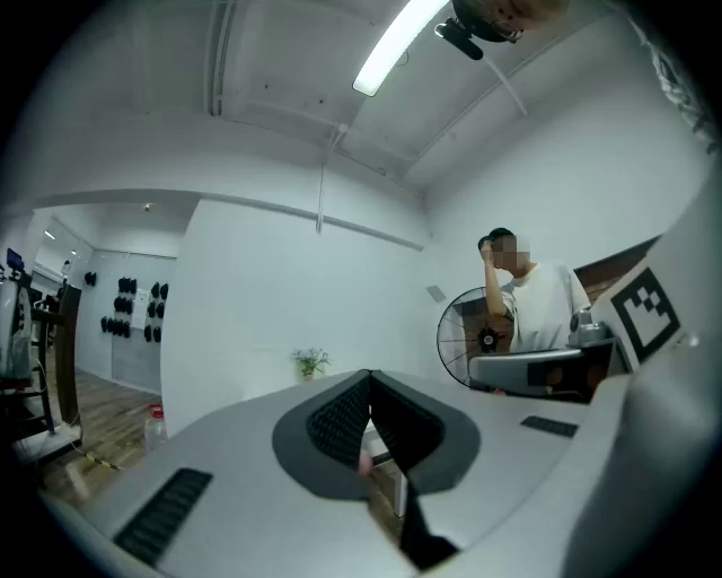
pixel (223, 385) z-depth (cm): 78.8
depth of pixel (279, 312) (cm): 106.9
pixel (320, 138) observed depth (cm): 154.8
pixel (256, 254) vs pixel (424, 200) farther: pixel (424, 200)
